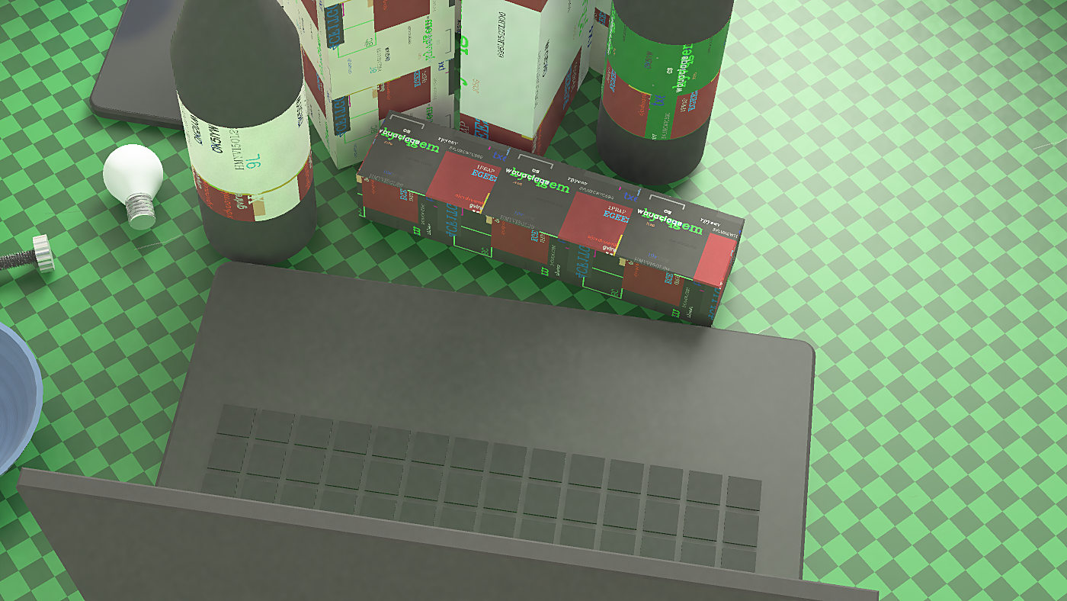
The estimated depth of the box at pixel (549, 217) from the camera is 903 mm.
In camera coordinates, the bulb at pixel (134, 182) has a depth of 921 mm.
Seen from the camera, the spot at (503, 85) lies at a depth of 903 mm.
